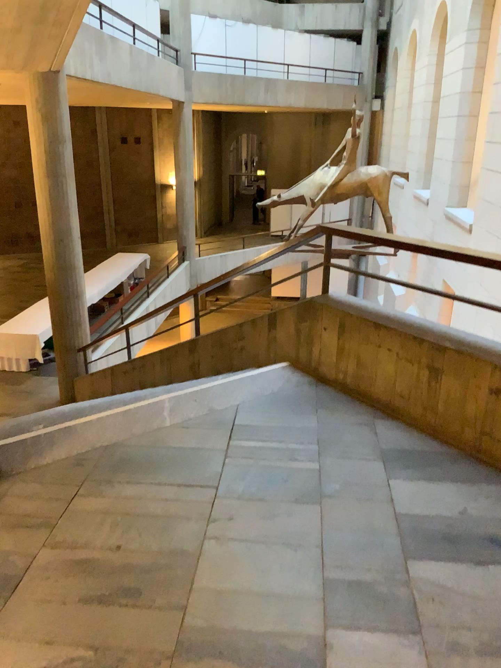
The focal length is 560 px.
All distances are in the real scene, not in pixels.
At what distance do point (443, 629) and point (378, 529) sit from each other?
47cm

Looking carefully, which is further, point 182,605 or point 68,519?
point 68,519

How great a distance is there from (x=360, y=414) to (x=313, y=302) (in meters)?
0.85

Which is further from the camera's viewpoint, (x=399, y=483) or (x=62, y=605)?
(x=399, y=483)

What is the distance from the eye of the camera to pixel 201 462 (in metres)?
2.63

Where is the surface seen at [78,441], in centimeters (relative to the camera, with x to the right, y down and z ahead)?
(-86, 58, 280)

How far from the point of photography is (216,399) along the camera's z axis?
3.25 metres

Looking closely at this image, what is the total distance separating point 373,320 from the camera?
3.20 meters

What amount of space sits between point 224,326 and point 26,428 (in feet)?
7.05

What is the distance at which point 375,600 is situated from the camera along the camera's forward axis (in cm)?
186

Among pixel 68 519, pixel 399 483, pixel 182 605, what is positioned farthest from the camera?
pixel 399 483

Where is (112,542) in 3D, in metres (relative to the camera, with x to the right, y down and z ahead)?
(-0.52, 0.82, 2.12)

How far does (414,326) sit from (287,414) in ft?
2.77

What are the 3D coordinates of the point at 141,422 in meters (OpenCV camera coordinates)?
(-0.58, 0.52, 3.00)

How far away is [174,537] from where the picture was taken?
2.14 meters

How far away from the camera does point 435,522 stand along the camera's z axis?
2219mm

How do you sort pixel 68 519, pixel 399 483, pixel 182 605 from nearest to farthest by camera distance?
pixel 182 605, pixel 68 519, pixel 399 483

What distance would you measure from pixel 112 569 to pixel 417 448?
1552mm

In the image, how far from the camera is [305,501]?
2.35 meters

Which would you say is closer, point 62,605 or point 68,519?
point 62,605

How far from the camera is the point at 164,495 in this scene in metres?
2.38

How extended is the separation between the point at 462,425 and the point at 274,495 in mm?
1045

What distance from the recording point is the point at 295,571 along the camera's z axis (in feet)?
6.49
